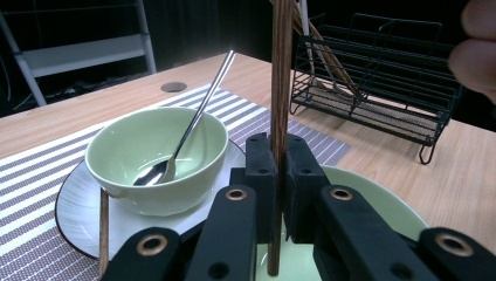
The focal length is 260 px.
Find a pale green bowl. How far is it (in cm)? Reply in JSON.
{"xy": [137, 142], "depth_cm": 26.5}
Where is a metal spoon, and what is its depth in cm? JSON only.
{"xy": [159, 173], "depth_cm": 24.2}
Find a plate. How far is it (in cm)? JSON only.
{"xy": [77, 198], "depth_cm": 23.7}
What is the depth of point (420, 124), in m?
0.40
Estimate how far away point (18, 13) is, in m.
1.40
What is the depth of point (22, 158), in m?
0.31
